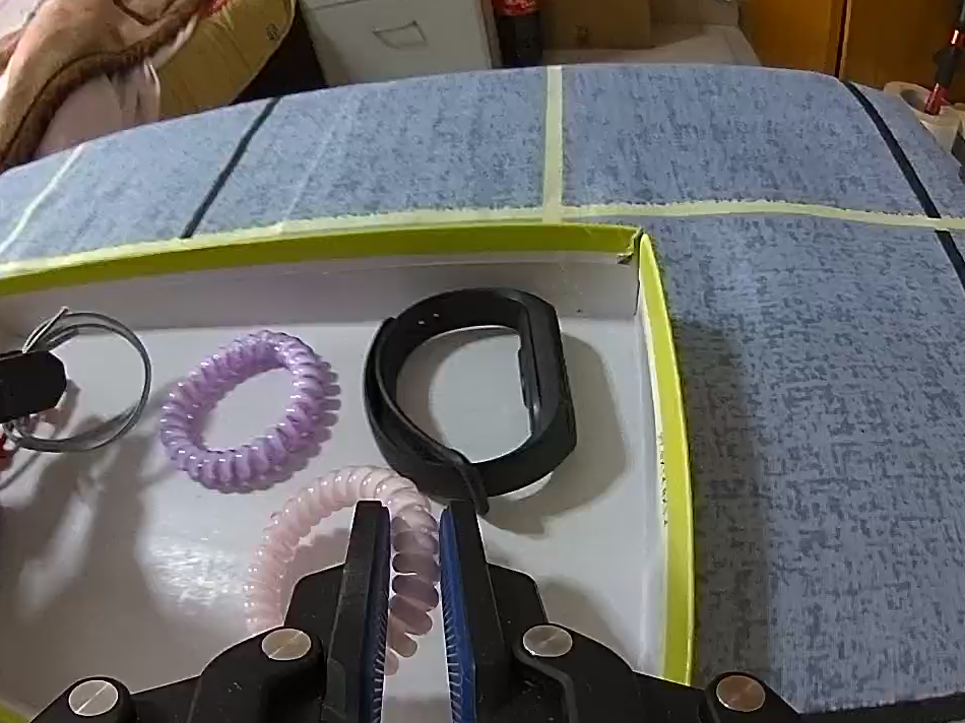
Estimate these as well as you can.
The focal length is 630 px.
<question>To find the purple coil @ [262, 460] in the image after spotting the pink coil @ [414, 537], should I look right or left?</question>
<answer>Left</answer>
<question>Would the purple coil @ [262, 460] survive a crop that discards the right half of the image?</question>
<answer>Yes</answer>
